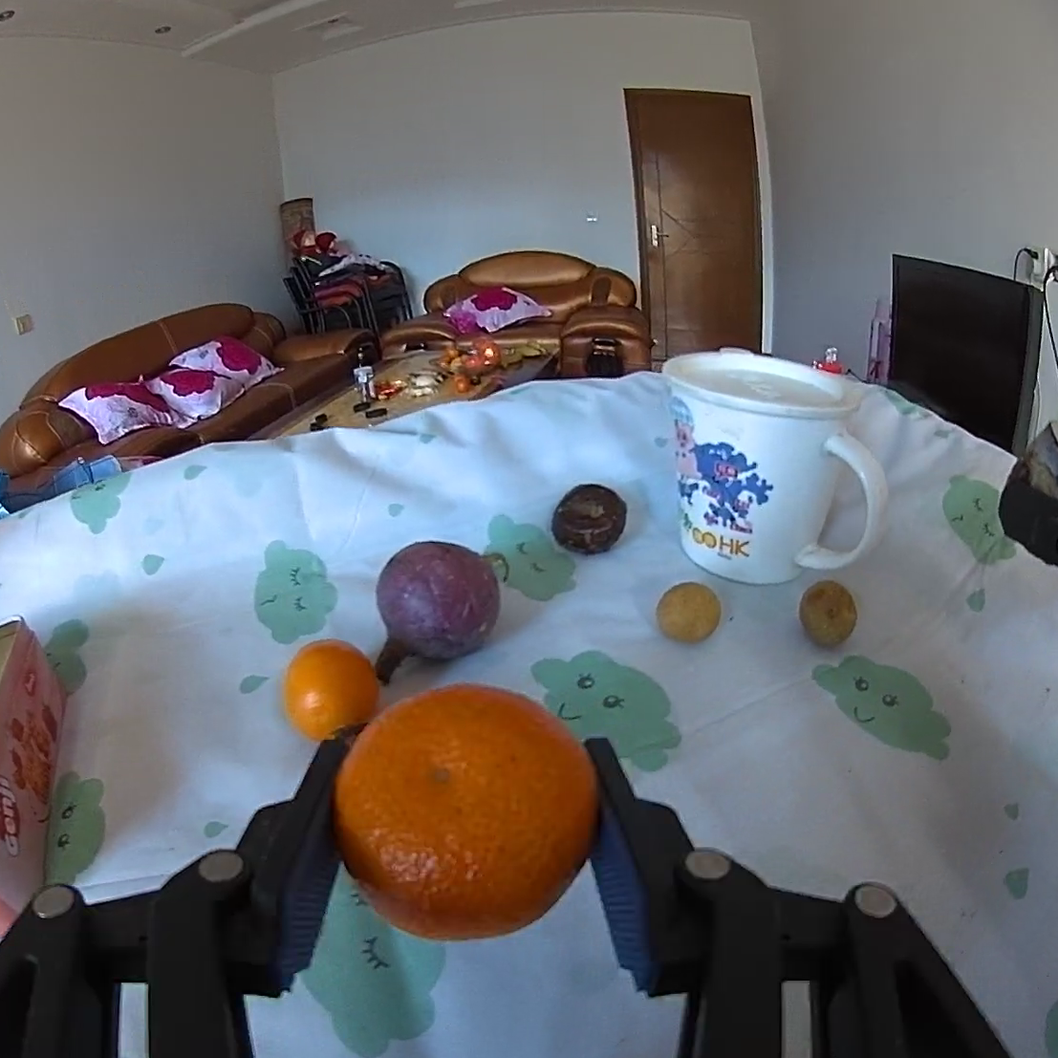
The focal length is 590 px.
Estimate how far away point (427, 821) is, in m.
0.086
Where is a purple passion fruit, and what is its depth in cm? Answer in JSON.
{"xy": [439, 601], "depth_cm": 21.6}
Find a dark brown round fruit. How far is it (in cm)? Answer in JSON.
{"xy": [589, 520], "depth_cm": 29.3}
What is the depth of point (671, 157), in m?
2.945
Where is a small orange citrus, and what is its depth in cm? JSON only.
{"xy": [331, 689], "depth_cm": 19.7}
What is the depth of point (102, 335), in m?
2.413
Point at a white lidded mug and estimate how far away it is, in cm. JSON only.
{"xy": [754, 467], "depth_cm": 22.8}
